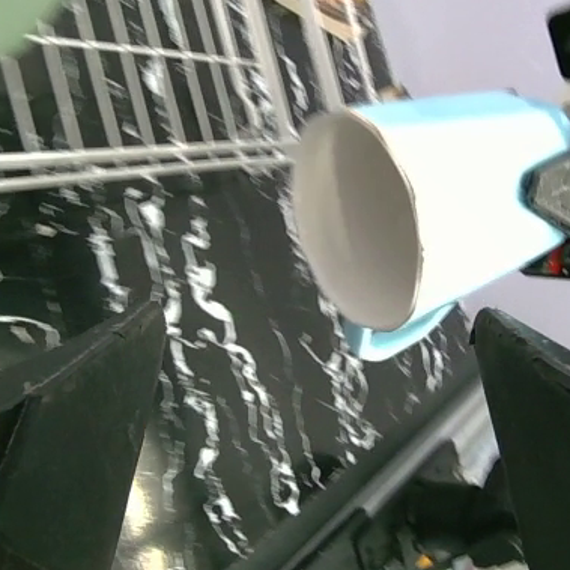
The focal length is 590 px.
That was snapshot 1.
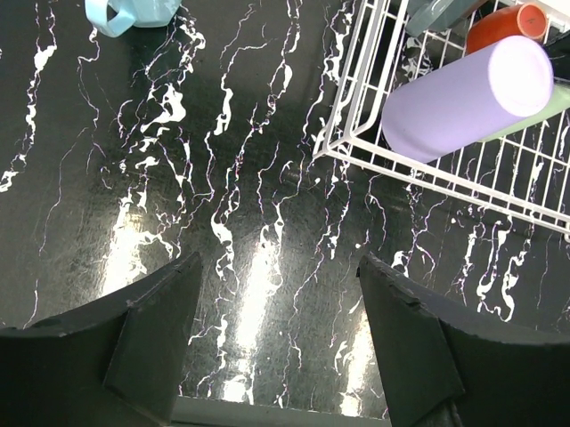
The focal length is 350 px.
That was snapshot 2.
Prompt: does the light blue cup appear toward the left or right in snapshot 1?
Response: right

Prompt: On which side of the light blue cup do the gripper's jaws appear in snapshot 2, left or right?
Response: right

